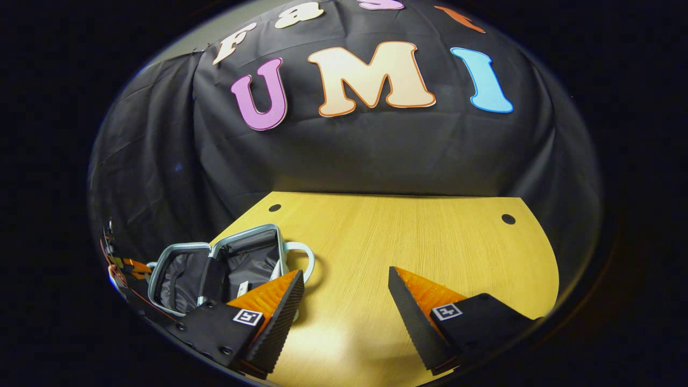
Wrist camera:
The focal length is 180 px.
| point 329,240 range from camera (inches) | 19.1 |
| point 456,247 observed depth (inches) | 14.3 |
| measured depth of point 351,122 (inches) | 20.7 |
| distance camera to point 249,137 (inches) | 25.8 |
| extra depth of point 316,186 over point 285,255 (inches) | 12.9 |
